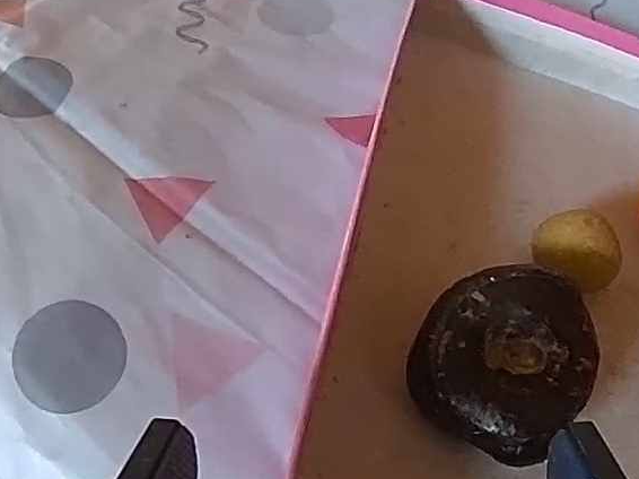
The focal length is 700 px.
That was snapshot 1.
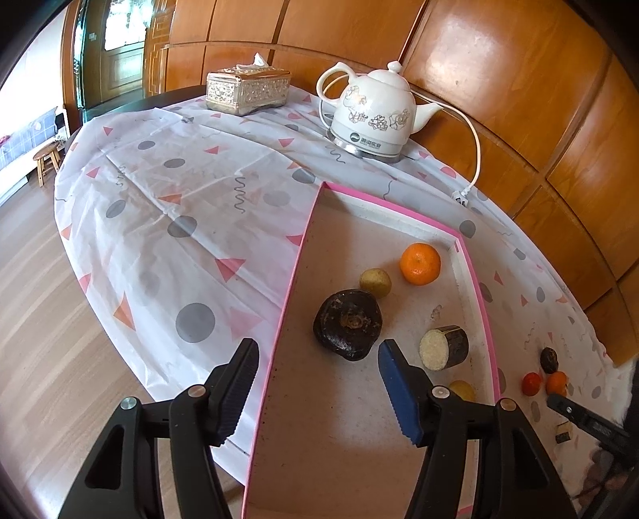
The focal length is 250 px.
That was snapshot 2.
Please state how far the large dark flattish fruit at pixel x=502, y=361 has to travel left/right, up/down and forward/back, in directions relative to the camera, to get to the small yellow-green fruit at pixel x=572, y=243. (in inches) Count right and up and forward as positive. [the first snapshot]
1.1, 1.1, 1.4
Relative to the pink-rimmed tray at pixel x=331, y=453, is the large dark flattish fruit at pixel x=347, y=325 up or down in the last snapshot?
up
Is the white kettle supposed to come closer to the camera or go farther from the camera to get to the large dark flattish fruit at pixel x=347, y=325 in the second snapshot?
closer
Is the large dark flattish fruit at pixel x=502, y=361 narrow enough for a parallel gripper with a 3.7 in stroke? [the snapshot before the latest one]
Yes.
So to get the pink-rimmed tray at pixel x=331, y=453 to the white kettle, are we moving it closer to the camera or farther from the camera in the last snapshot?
farther
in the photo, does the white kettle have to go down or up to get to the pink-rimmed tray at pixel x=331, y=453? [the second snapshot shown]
down
